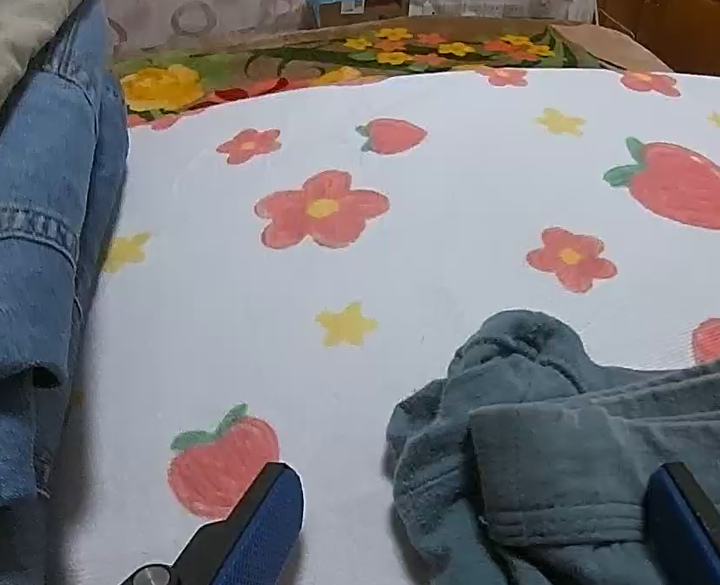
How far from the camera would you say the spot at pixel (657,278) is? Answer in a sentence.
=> Looking through the camera, the spot at pixel (657,278) is about 17.5 cm away.
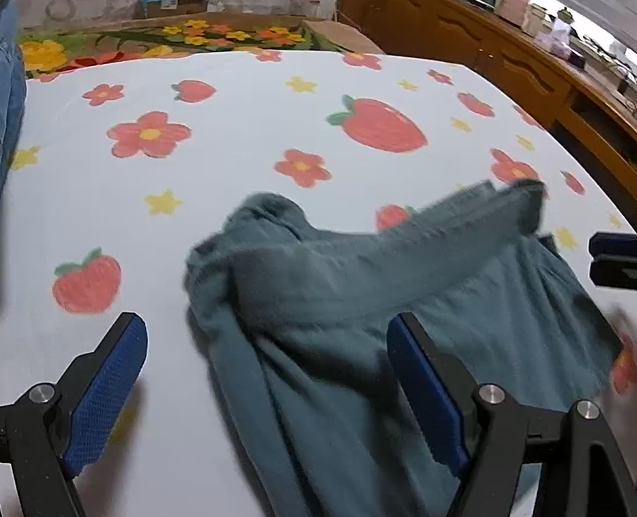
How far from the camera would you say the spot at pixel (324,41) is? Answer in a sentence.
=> Looking through the camera, the spot at pixel (324,41) is about 109.0 cm away.
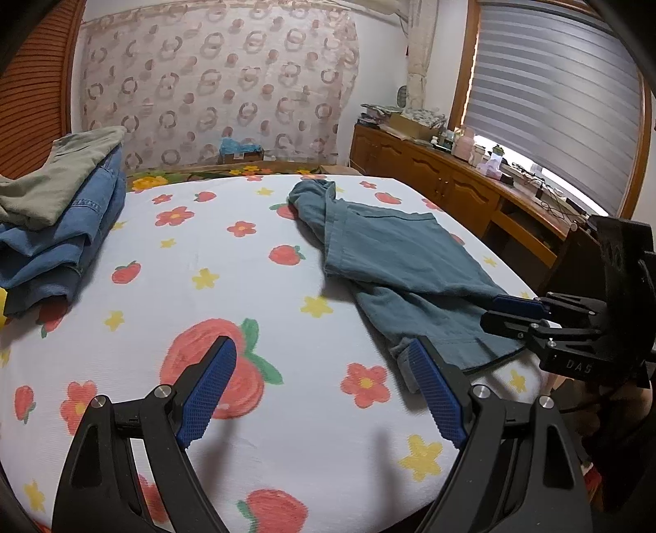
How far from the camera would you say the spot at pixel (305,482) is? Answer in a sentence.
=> Looking through the camera, the spot at pixel (305,482) is about 10.1 cm away.
